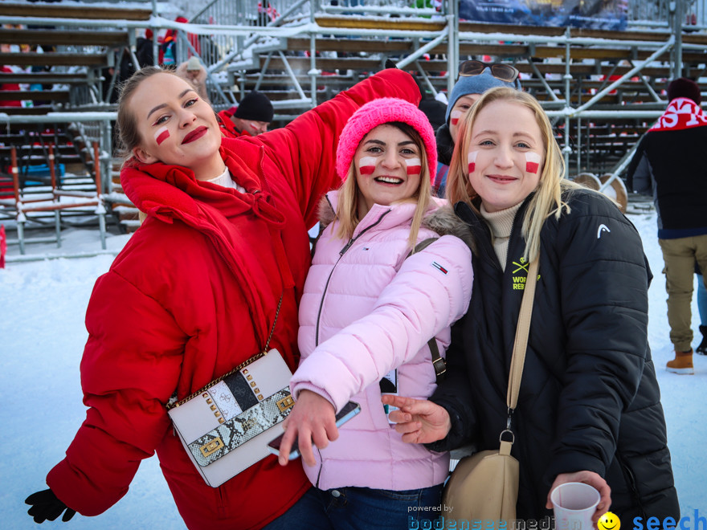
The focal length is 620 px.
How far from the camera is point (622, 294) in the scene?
140cm

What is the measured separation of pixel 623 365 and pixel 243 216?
3.44ft

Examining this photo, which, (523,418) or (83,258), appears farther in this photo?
(83,258)

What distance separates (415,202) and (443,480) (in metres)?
0.77

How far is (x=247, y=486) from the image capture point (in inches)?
64.3

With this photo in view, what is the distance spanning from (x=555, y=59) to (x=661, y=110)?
3502 mm

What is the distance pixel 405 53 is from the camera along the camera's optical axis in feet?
35.1

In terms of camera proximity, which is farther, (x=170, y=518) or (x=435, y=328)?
(x=170, y=518)

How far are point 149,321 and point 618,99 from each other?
14714 millimetres

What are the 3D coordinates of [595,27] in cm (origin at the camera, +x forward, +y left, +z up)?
(1045, -411, 404)

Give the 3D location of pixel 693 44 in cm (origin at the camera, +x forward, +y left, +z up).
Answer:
(1123, -621, 403)

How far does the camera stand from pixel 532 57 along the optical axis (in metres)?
10.9

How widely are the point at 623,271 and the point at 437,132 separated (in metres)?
1.82

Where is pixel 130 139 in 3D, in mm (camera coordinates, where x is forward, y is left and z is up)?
(1762, 640, 361)

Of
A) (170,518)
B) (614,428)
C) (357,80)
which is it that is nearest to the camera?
(614,428)

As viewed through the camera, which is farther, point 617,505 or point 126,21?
point 126,21

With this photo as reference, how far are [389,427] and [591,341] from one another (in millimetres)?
532

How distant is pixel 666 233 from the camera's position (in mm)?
4521

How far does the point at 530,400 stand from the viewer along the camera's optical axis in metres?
1.50

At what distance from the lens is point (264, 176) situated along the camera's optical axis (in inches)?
75.3

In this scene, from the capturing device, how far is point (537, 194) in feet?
5.20

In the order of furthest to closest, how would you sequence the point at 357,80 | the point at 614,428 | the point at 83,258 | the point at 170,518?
the point at 357,80 > the point at 83,258 > the point at 170,518 > the point at 614,428

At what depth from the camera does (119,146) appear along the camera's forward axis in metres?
1.88
